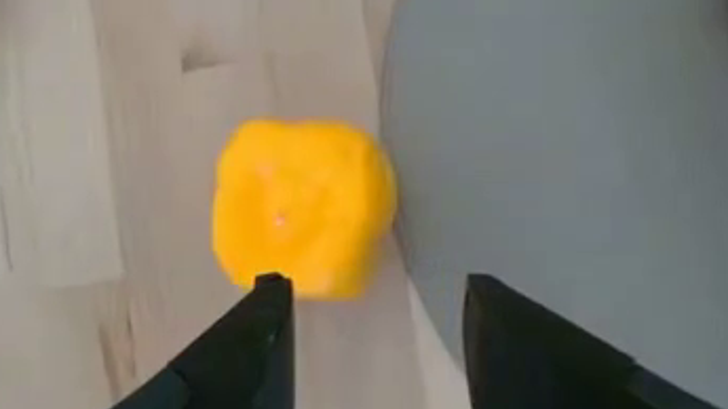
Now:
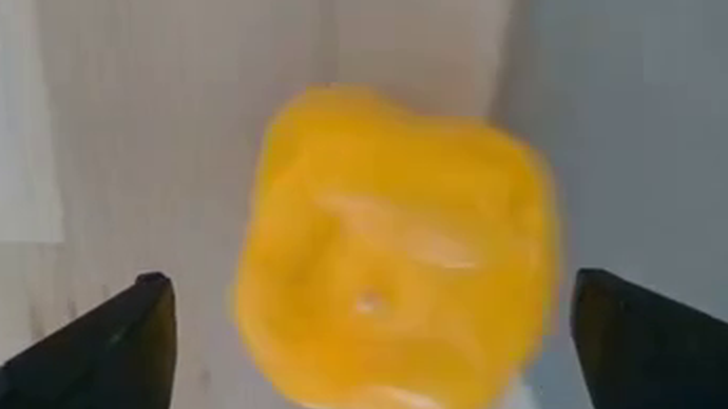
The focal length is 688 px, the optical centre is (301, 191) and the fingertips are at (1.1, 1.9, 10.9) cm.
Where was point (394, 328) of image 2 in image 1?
[294, 229]
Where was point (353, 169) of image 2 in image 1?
[267, 153]
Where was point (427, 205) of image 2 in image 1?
[304, 162]
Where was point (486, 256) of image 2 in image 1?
[335, 181]
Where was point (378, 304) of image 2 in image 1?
[286, 218]
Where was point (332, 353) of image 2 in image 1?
[265, 249]
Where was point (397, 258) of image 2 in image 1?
[292, 192]
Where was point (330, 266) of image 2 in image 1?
[259, 204]
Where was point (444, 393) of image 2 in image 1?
[322, 259]
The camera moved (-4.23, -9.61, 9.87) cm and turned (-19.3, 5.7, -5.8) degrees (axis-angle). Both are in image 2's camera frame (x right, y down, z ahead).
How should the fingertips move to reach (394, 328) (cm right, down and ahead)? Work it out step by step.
In image 1: (294, 229)
Lens distortion: small
With the camera's turn undone = (294, 229) rotated by (19.3, -5.7, 5.8) degrees = (231, -13)
Disparity in y = -13 - 328 = -341 px
Pixels from centre = -13 - 191 = -204 px
Depth = (focal length · move down - pixels from centre · move ahead) / disparity = (688 · (-9.61) - (-204) · 9.87) / (-341) = (-6611.68 - (-2013.48)) / (-341) = -4598.2 / (-341) = 13.5 cm
Right of the camera = (x - centre x) · depth / focal length = (394 - 301) · 13.5 / 688 = 1.8 cm
Down from the camera = (y - centre y) · depth / focal length = (328 - 191) · 13.5 / 688 = 2.7 cm
Offset = (right, down, depth) - fingertips = (1.8, 2.7, 13.5) - (1.1, 1.9, 10.9) = (0.7, 0.8, 2.6) cm
Between the fingers? no
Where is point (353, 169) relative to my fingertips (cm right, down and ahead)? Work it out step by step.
In image 1: (267, 153)
Lens distortion: small
With the camera's turn undone = (267, 153) rotated by (19.3, -5.7, 5.8) degrees = (209, -102)
Disparity in y = -102 - 169 = -271 px
Pixels from centre = -102 - 191 = -293 px
Depth = (focal length · move down - pixels from centre · move ahead) / disparity = (688 · (-9.61) - (-293) · 9.87) / (-271) = (-6611.68 - (-2891.91)) / (-271) = -3719.77 / (-271) = 13.7 cm
Right of the camera = (x - centre x) · depth / focal length = (353 - 301) · 13.7 / 688 = 1.0 cm
Down from the camera = (y - centre y) · depth / focal length = (169 - 191) · 13.7 / 688 = -0.4 cm
Offset = (right, down, depth) - fingertips = (1.0, -0.4, 13.7) - (1.1, 1.9, 10.9) = (-0.1, -2.3, 2.8) cm
Between the fingers? no
